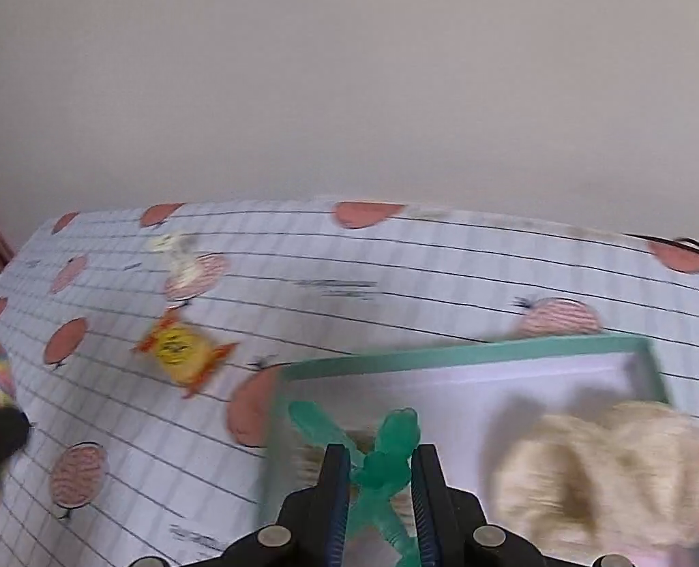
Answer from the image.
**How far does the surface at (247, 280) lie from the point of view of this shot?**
37.1cm

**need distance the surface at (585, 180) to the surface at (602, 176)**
1.8cm

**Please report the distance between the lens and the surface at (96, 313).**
40.5cm

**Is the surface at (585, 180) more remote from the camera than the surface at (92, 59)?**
No

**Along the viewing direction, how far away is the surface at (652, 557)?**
14.1cm

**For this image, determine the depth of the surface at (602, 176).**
33.9cm

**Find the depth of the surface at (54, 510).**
24.5cm

